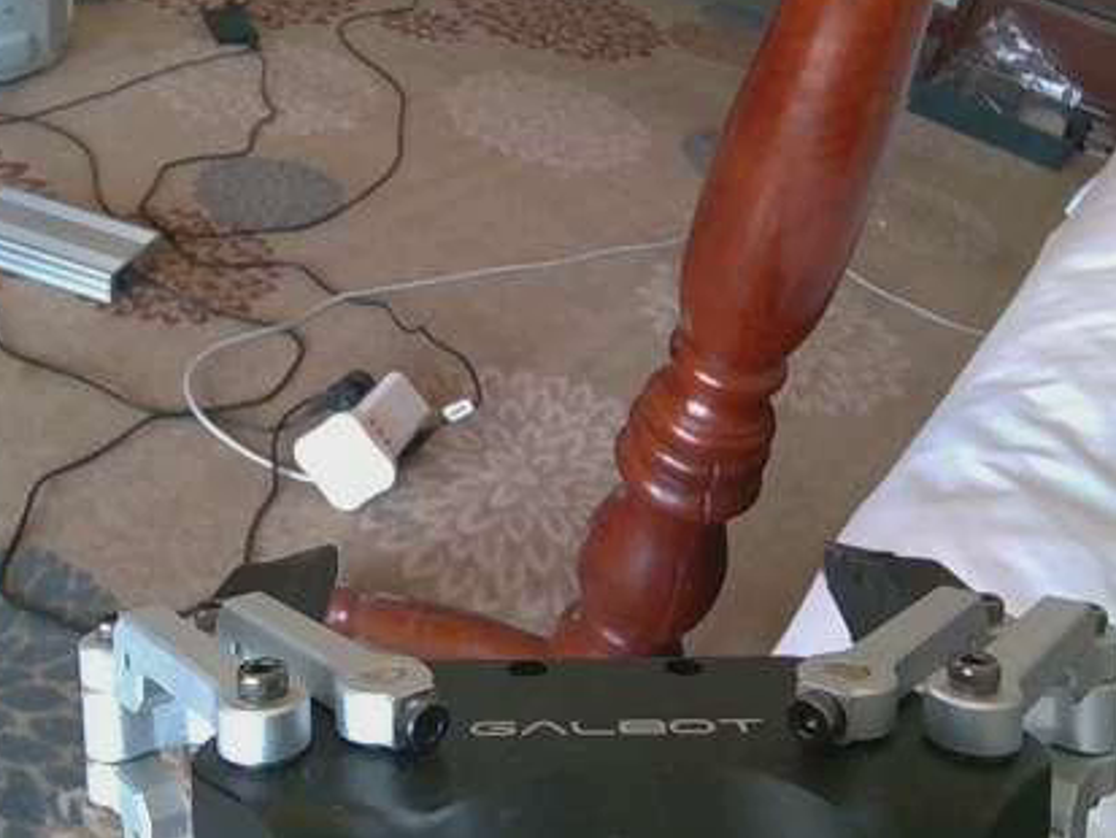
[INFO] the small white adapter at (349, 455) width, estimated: 9.9 centimetres
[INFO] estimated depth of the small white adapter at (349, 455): 121.0 centimetres
